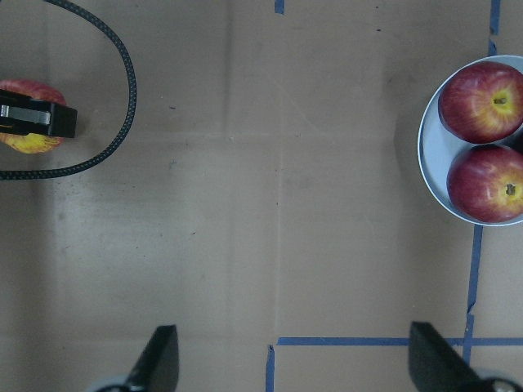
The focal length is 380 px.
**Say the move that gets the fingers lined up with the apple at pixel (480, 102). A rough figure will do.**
Right: 19 cm, then up: 13 cm

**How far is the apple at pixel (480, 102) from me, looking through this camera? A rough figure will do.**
35 cm

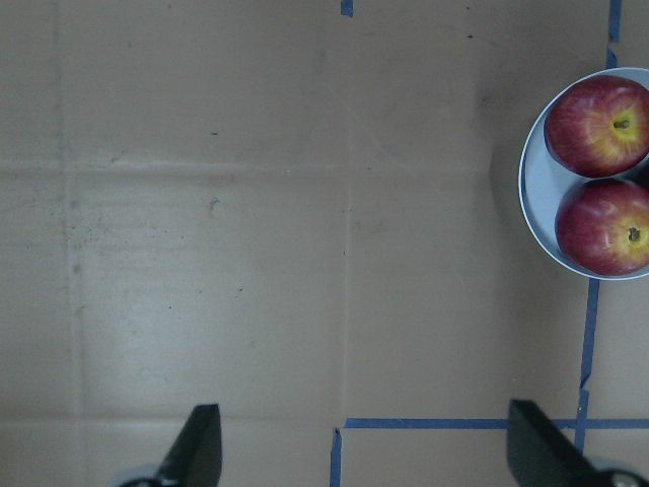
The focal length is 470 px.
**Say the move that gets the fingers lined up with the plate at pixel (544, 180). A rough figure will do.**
Right: 18 cm, then up: 9 cm

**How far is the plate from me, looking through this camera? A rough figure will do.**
42 cm

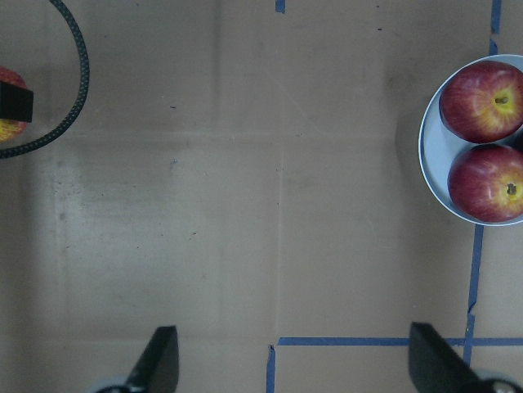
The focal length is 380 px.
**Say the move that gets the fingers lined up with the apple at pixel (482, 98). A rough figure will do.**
Right: 19 cm, then up: 13 cm

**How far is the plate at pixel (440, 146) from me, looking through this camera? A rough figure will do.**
42 cm

